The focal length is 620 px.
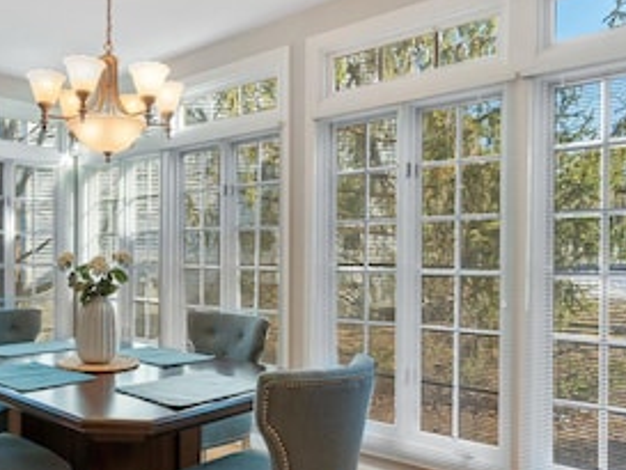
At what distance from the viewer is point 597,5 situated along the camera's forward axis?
302cm

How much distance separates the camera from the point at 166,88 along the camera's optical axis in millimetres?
2541

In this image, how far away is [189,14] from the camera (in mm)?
3754

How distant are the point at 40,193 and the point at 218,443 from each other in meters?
2.92

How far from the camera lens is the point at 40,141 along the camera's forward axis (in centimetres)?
477

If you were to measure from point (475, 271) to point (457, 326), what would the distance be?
29cm

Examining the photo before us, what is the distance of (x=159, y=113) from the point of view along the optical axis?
260cm

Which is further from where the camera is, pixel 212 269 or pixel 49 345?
pixel 212 269

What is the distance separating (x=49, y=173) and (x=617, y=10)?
3916 millimetres

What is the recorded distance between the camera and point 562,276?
3.06 m

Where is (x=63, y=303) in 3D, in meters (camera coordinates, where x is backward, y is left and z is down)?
(-4.85, 2.11, 0.58)

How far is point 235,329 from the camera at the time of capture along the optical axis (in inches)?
125

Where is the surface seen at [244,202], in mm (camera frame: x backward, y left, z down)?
(-4133, 490, -212)

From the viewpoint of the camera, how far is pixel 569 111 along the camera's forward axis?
10.2 feet

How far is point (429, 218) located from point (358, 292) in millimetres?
577

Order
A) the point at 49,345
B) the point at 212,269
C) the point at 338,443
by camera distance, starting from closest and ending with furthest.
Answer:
the point at 338,443 → the point at 49,345 → the point at 212,269

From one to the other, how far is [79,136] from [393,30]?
185cm

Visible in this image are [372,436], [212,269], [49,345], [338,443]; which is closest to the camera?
[338,443]

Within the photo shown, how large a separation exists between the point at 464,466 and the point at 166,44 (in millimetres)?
3183

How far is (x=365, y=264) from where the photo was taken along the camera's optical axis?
3.63 m

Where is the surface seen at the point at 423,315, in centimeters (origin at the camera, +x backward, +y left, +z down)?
(-344, -53, 43)

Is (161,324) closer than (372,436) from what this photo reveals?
No

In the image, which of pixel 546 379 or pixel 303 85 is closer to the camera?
pixel 546 379
